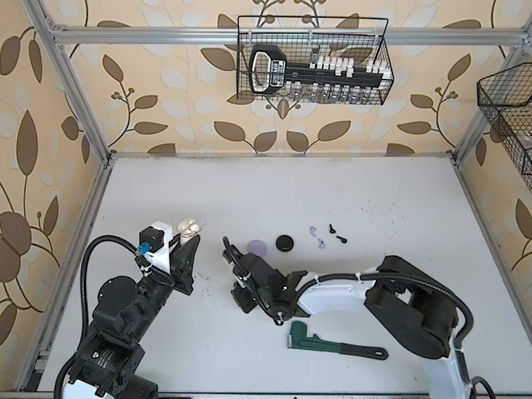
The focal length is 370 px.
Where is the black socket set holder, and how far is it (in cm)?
(271, 71), 85.1 cm
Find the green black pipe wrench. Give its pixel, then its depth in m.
(298, 338), 0.841 m
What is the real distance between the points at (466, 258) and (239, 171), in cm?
69.8
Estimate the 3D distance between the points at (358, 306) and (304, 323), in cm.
35.0
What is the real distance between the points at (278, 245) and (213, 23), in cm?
58.9
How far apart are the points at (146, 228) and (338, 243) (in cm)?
59.1
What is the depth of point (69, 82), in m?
1.028
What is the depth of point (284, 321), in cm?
70.0
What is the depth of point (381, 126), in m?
1.175
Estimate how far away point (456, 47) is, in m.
0.977
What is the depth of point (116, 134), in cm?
120.6
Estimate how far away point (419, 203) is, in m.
1.108
